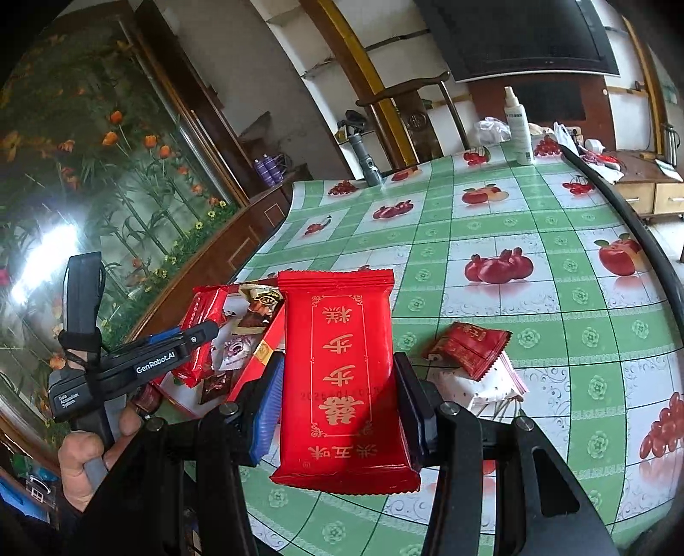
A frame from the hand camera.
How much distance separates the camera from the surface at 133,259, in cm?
Around 95.6cm.
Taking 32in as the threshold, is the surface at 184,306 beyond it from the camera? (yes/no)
yes
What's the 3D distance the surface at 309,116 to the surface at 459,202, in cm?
Best guess: 153.4cm.
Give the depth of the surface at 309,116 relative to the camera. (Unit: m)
Its depth is about 1.497m.
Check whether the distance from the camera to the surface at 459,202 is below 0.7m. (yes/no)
yes
